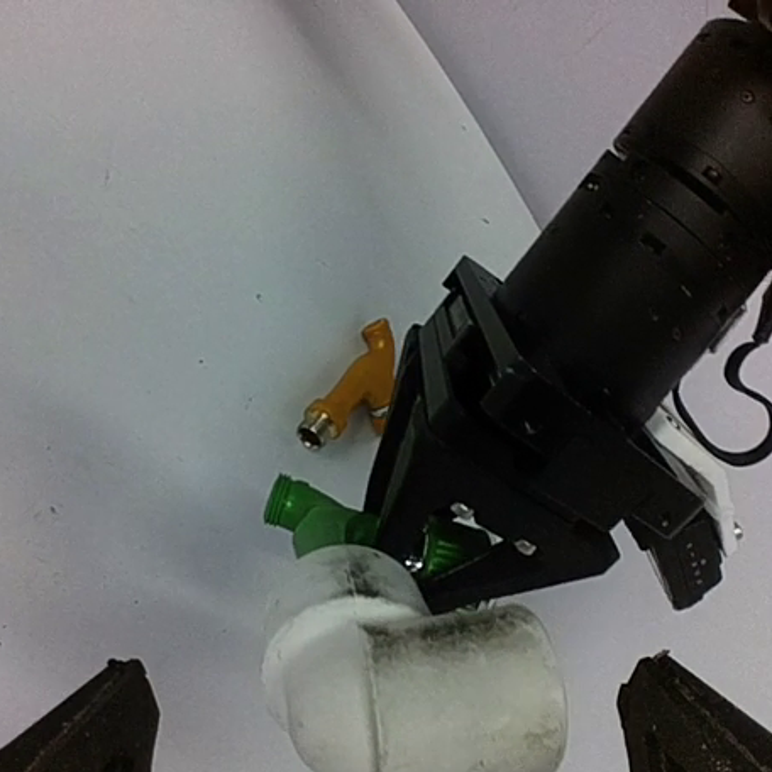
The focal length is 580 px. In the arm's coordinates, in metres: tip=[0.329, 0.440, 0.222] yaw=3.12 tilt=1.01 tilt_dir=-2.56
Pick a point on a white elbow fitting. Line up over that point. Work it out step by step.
White elbow fitting: pixel (351, 652)
Going straight down, the gripper lands at: (14, 531)
Gap right in the image: about 0.001 m
Gap up in the image: about 0.007 m (measured in the arm's xy plane; from this camera angle, the point appears below the landing spot)
Image right, in the arm's axes = (cos(yaw), sin(yaw)) = (cos(3.12), sin(3.12)) = (-1.000, 0.022)
Image up, in the arm's axes = (-sin(yaw), cos(yaw)) = (-0.022, -1.000)
Move = gap right * image right + gap up * image up = 0.001 * (-1.000, 0.022) + 0.007 * (-0.022, -1.000) = (-0.001, -0.007) m
Goal = tip + move = (0.329, 0.440) + (-0.001, -0.007) = (0.328, 0.433) m
Length of the move = sqrt((-0.001)^2 + (-0.007)^2) = 0.007 m
Already lined up (within 0.02 m)? 0.007 < 0.02, so yes
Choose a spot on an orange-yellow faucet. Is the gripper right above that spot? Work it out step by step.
Orange-yellow faucet: pixel (364, 385)
Going straight down, the gripper lands at: (14, 531)
Gap right in the image: about 0.221 m
Gap up in the image: about 0.078 m
Image right, in the arm's axes = (cos(yaw), sin(yaw)) = (cos(3.12), sin(3.12)) = (-1.000, 0.022)
Image up, in the arm's axes = (-sin(yaw), cos(yaw)) = (-0.022, -1.000)
Move = gap right * image right + gap up * image up = 0.221 * (-1.000, 0.022) + 0.078 * (-0.022, -1.000) = (-0.223, -0.073) m
Goal = tip + move = (0.329, 0.440) + (-0.223, -0.073) = (0.106, 0.367) m
Length of the move = sqrt((-0.223)^2 + (-0.073)^2) = 0.235 m
Lined up (within 0.02 m)? 0.235 >= 0.02, so no
